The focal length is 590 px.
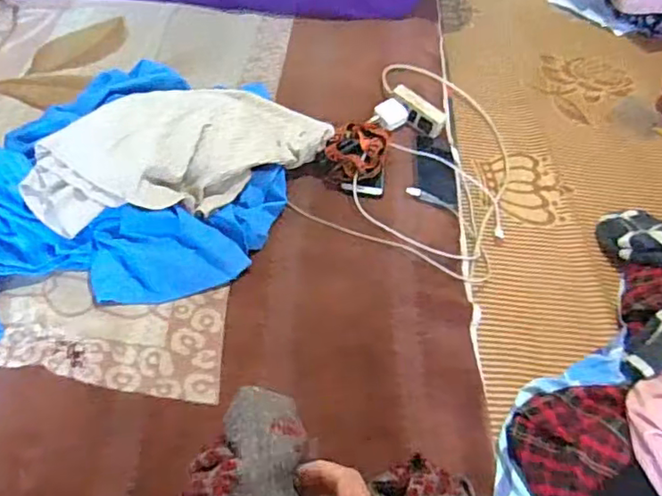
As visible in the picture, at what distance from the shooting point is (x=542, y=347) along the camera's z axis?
927 millimetres

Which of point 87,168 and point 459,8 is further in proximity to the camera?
point 459,8

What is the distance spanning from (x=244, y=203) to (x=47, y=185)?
282 millimetres

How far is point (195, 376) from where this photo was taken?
2.465 ft

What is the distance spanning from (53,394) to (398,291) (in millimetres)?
478

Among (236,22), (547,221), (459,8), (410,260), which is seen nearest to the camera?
(410,260)

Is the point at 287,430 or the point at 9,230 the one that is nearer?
the point at 287,430

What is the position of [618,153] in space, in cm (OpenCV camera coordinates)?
(58.4, -19.7, 123.7)

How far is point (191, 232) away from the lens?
847mm

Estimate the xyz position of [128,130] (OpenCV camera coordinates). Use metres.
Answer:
(-0.297, -0.173, 0.832)

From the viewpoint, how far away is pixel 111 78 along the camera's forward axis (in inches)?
39.14

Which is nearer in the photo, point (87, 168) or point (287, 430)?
point (287, 430)

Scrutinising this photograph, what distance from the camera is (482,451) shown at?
2.524 feet

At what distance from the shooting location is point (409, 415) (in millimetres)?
778

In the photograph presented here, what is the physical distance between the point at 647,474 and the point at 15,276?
840 millimetres

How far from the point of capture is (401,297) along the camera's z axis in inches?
34.06

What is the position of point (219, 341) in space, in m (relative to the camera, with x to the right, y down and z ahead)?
(-0.152, 0.123, 0.789)

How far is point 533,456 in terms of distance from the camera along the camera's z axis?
2.493 feet

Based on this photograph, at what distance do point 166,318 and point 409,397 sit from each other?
34.5 centimetres

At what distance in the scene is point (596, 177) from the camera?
117.1 centimetres

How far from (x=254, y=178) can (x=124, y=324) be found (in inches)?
11.47

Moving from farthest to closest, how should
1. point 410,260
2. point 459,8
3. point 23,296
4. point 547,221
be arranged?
point 459,8, point 547,221, point 410,260, point 23,296

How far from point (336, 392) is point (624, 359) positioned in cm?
42.9
